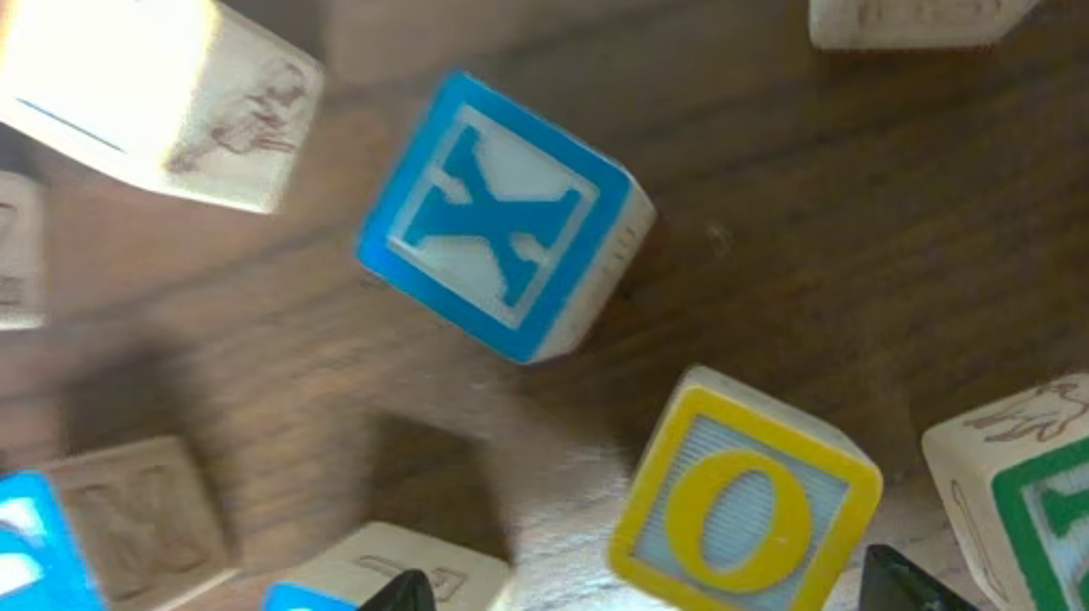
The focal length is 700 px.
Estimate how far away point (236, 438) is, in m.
0.136
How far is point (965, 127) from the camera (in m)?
0.116
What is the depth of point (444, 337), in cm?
12.9
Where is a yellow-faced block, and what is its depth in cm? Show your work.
Location: (755, 492)
Edges: (644, 461), (846, 562)
Size in the image = √((846 − 644)² + (562 − 461)²) = 226 px
Real size ≈ 3.0 cm
Depth = focal length × real size / size in the image = 700 × 3.0 / 226 = 9.3 cm
